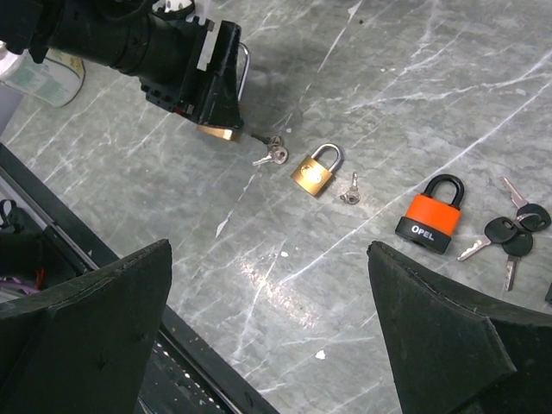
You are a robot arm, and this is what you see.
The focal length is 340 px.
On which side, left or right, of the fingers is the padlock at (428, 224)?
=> Right.
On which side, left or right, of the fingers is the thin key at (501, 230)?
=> Right.
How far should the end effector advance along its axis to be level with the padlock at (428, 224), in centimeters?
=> 9.8 centimeters.
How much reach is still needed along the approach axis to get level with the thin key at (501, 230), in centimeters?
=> 9.1 centimeters.
